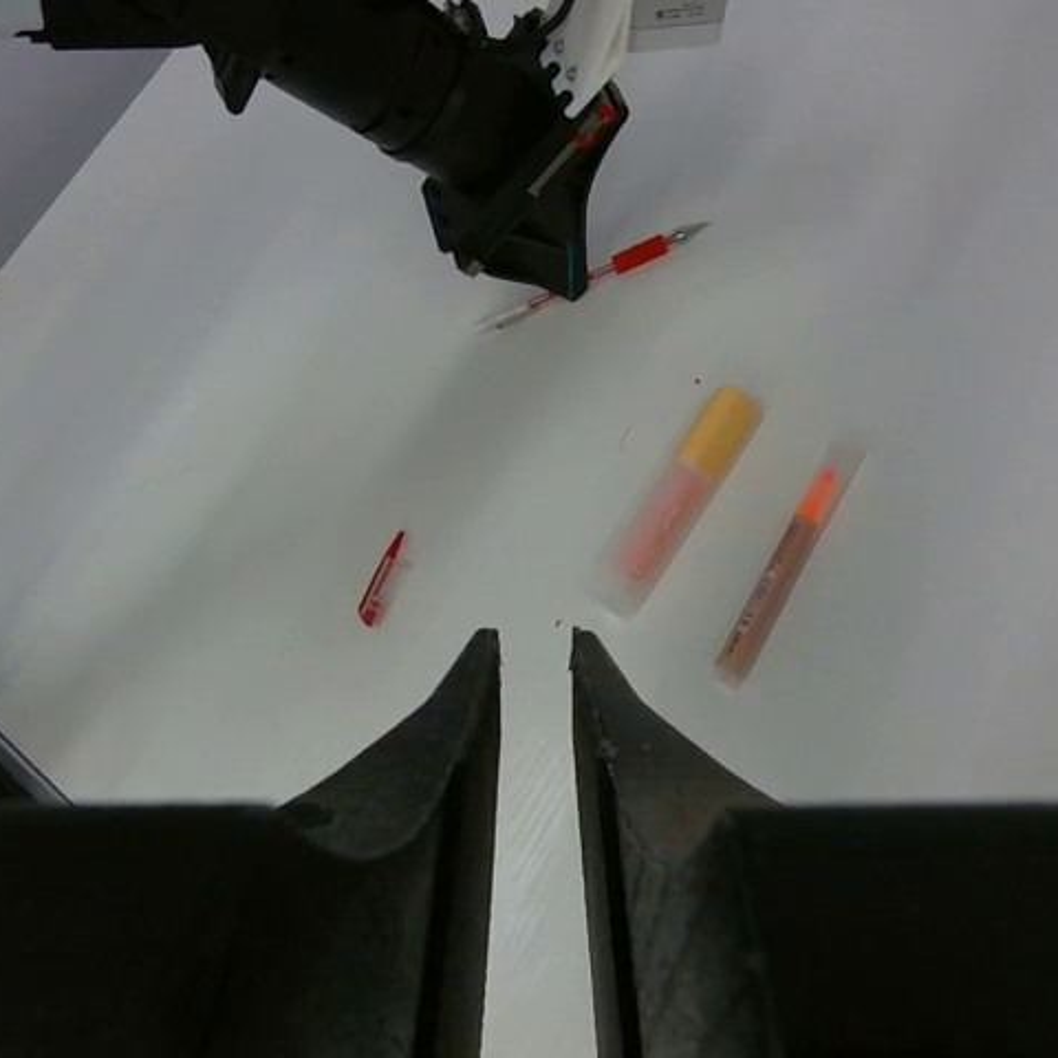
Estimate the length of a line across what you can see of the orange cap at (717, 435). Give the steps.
Real size ≈ 4.1 cm
Edges: (698, 466), (745, 393)
Apparent size = √((745 − 698)² + (466 − 393)²) = 87 px
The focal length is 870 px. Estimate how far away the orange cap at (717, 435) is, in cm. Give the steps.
Distance from the camera = focal length × real size / apparent size = 870 × 4.1 / 87 = 41.0 cm
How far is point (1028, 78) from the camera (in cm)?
43.2
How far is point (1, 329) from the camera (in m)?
0.615
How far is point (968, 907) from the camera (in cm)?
3.2
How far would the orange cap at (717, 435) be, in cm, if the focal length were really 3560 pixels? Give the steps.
Distance from the camera = focal length × real size / apparent size = 3560 × 4.1 / 87 = 167.8 cm
